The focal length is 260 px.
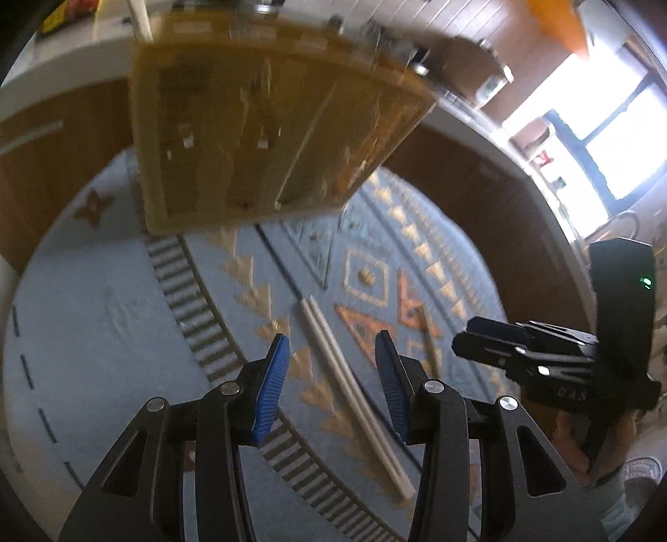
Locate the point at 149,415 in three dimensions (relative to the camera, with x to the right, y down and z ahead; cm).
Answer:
(-5.8, 4.4, 5.6)

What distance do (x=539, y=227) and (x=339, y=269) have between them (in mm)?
850

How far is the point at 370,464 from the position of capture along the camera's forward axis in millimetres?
156

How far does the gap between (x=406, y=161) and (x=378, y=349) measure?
0.46 metres

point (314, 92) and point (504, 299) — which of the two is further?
point (504, 299)

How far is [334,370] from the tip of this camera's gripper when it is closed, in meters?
0.06

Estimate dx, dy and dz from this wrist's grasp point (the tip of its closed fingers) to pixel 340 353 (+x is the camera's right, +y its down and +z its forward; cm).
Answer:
(0.5, 2.1, 5.2)

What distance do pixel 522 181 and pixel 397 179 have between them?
0.70 meters

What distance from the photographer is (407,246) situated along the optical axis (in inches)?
10.71

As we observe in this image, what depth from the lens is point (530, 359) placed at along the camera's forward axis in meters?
0.12

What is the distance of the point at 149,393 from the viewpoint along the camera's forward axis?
0.12 metres

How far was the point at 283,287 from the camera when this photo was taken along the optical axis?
187mm

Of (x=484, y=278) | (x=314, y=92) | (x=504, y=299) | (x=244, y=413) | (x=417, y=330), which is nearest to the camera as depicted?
(x=244, y=413)

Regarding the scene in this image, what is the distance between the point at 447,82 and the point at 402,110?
0.90 meters

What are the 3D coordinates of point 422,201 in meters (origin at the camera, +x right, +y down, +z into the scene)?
(0.122, -0.104, 0.328)

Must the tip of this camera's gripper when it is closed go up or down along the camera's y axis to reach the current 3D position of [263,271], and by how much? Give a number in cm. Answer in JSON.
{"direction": "up", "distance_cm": 3.9}

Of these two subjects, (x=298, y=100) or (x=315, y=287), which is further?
(x=315, y=287)

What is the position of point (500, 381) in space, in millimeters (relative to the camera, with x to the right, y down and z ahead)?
(218, 136, 264)

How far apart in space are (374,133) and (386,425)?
21.5 centimetres

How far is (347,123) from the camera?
133 millimetres

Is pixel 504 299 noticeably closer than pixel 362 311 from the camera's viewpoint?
No

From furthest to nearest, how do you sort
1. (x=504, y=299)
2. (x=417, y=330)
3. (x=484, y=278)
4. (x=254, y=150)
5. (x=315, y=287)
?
(x=504, y=299), (x=484, y=278), (x=417, y=330), (x=315, y=287), (x=254, y=150)

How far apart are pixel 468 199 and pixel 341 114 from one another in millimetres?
766

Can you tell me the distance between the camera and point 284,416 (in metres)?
0.15

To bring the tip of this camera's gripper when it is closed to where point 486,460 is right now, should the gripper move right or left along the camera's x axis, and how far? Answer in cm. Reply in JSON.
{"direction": "right", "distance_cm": 4.8}

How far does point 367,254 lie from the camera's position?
239 mm

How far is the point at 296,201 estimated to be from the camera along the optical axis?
0.20 m
